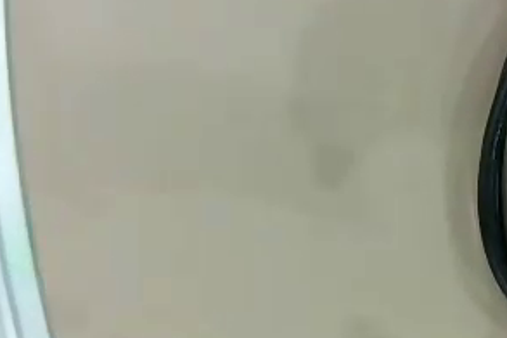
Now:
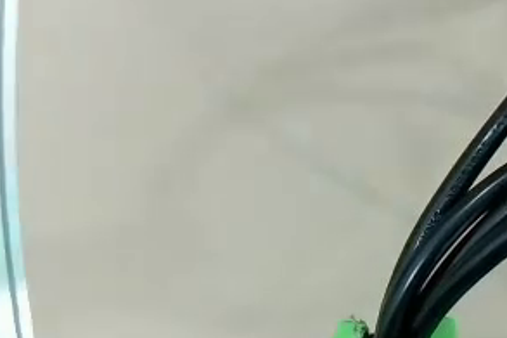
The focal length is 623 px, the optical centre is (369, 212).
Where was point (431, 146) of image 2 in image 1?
out of view
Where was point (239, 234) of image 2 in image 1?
out of view
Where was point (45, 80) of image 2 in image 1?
out of view
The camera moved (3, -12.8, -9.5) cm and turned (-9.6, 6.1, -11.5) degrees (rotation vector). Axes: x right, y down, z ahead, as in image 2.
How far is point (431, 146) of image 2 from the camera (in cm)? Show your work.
In image 1: out of view, so can't triangulate
Depth ≈ 25.4 cm
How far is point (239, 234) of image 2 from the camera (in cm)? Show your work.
In image 1: out of view, so can't triangulate
Depth ≈ 26.8 cm
